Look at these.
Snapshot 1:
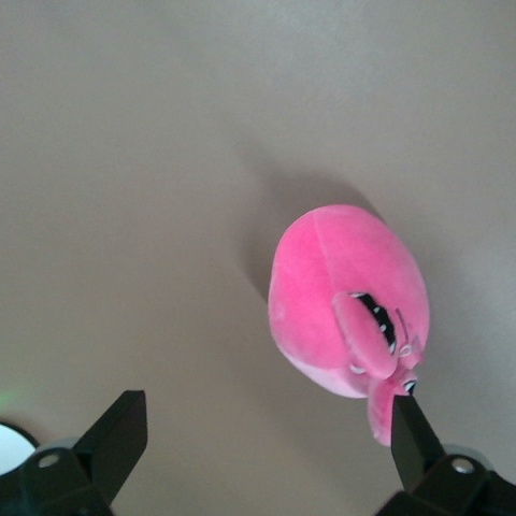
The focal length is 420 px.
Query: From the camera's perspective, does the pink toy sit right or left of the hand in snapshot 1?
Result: right
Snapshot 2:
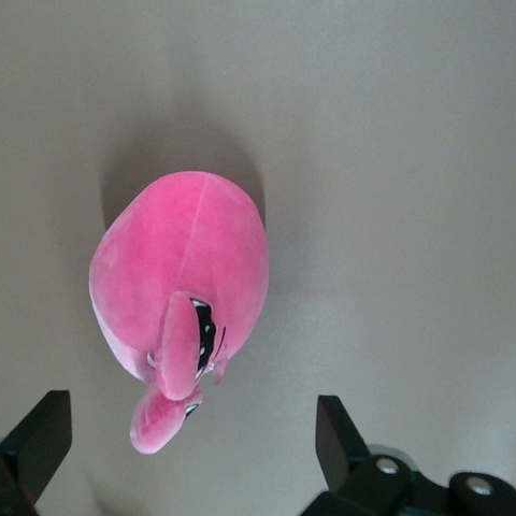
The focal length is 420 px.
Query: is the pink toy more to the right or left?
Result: left
